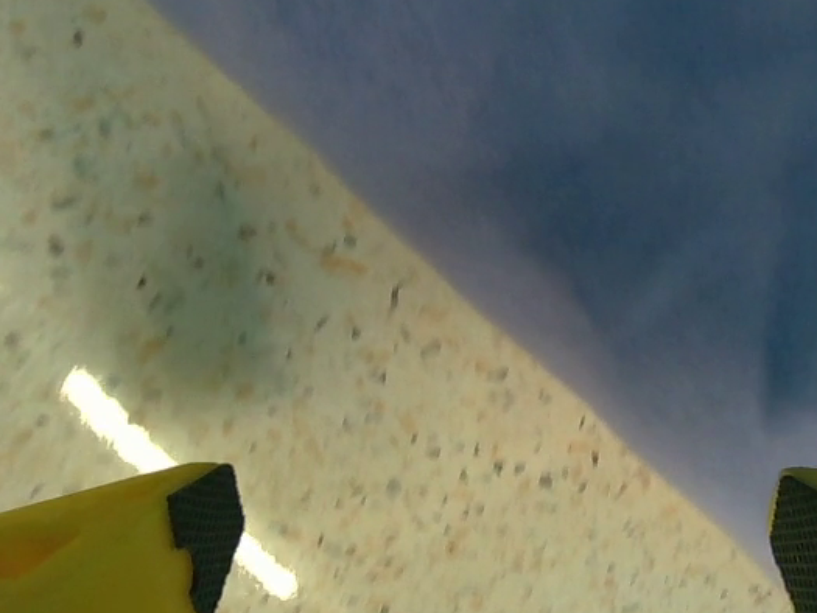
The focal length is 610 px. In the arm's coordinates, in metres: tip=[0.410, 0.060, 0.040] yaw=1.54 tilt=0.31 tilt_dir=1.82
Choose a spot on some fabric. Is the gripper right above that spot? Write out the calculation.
Fabric: at (676, 131)
Spot straight below the gripper: (459, 401)
Gap right in the picture ≈ 0.040 m
Gap up in the picture ≈ 0.050 m
Picture right, in the arm's axes = (cos(yaw), sin(yaw)) = (cos(1.54), sin(1.54)) = (0.031, 1.000)
Picture up, in the arm's axes = (-sin(yaw), cos(yaw)) = (-1.000, 0.031)
Move = gap right × picture right + gap up × picture up = 0.040 × (0.031, 1.000) + 0.050 × (-1.000, 0.031) = (-0.049, 0.042) m
Target = tip + move = (0.410, 0.060) + (-0.049, 0.042) = (0.361, 0.102) m
Length of the move = √((-0.049)² + 0.042²) = 0.065 m
Lined up (within 0.02 m)? 0.065 ≥ 0.02, so no
